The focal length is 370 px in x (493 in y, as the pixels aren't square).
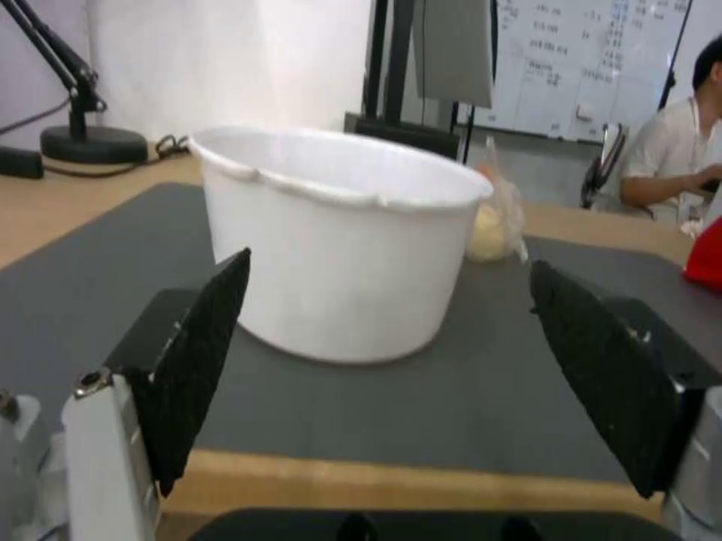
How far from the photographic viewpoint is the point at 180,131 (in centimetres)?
76.7

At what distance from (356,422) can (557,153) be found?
3418mm

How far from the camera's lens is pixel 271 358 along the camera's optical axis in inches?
9.93

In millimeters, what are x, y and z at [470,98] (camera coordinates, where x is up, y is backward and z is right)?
(652, -1812, 550)

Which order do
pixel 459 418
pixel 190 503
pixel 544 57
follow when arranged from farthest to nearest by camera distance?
pixel 544 57 > pixel 459 418 > pixel 190 503

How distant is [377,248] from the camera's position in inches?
8.59

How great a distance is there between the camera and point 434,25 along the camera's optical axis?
69.29 inches

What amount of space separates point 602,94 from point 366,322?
3.383 meters

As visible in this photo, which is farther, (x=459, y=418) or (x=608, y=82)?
(x=608, y=82)

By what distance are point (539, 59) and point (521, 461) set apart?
3.095 m

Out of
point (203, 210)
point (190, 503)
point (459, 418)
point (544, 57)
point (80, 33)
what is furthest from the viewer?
point (544, 57)

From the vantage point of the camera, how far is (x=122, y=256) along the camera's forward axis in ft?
1.099

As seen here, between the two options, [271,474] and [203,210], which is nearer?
[271,474]

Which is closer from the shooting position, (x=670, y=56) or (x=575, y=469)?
(x=575, y=469)

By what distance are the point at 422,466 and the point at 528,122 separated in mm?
3078

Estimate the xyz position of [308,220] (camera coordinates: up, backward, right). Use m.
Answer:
(0.022, -0.207, -0.029)

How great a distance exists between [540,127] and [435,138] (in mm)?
2613

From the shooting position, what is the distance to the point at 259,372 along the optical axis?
9.44 inches

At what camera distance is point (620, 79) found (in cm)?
280.8

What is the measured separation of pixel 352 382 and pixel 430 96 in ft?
6.478

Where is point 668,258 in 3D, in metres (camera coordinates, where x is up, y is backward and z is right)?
(0.018, -0.609, 0.521)

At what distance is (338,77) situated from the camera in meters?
0.764

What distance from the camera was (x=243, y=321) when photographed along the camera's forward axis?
259mm
